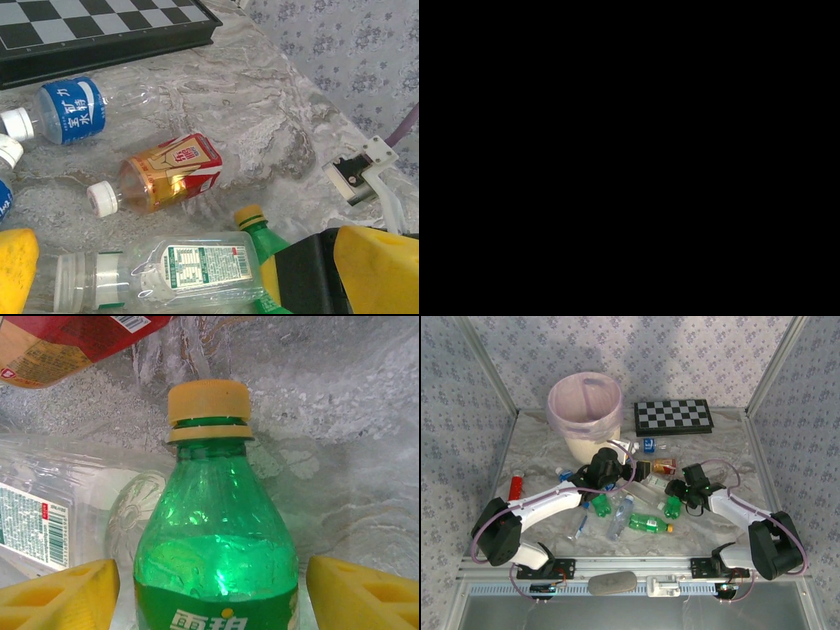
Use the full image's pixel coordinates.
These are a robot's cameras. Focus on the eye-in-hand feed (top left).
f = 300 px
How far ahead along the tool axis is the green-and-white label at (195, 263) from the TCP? 0.096 m.
